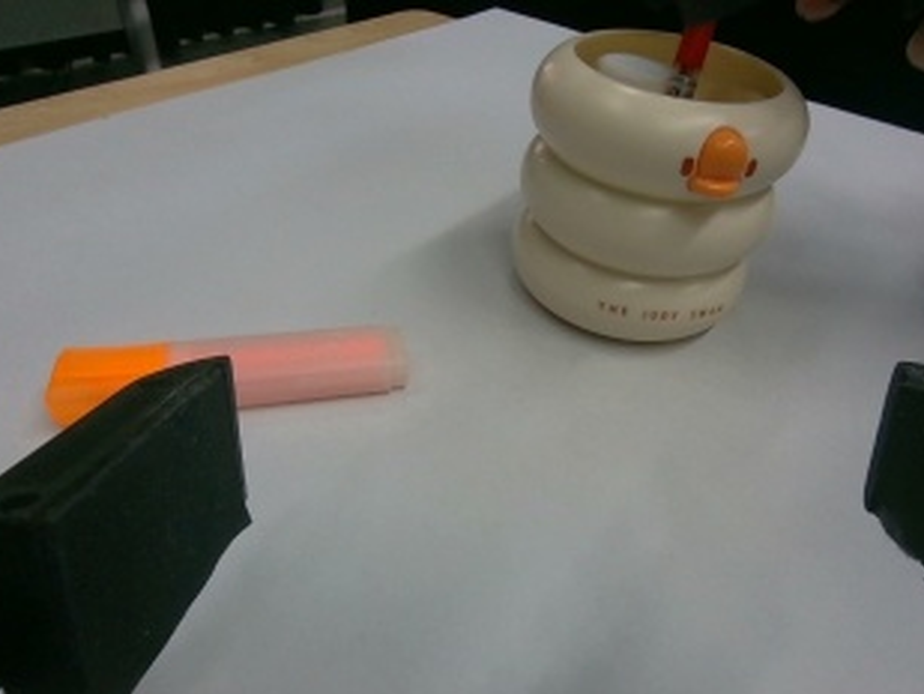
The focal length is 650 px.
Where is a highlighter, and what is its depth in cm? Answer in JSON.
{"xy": [327, 363], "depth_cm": 22.7}
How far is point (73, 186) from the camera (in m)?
0.318
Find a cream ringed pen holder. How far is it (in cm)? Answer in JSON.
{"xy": [653, 169], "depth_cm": 21.5}
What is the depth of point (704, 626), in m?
0.182
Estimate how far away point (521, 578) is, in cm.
18.7
